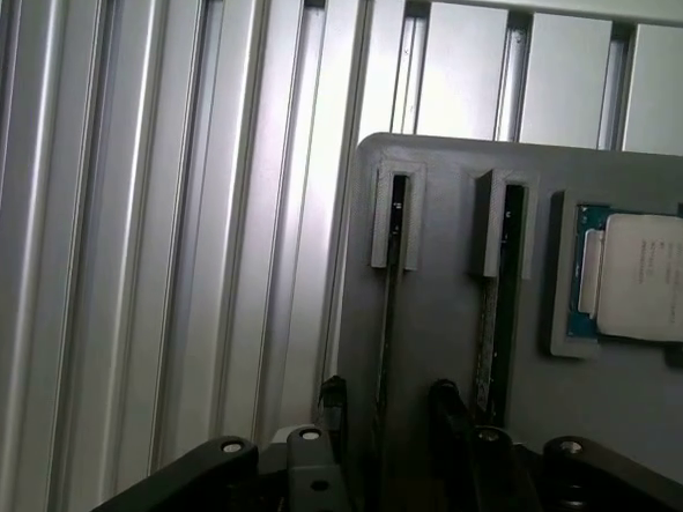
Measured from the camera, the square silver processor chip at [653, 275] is 0.148 m away.
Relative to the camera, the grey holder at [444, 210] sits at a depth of 0.165 m.
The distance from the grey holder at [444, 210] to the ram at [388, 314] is 0.043 m.
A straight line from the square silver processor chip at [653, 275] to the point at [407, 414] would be 0.096 m long.
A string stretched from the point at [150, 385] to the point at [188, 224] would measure 0.066 m.
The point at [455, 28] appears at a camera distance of 0.176 m.
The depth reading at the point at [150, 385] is 0.183 m.
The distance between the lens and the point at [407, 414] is 0.165 m.
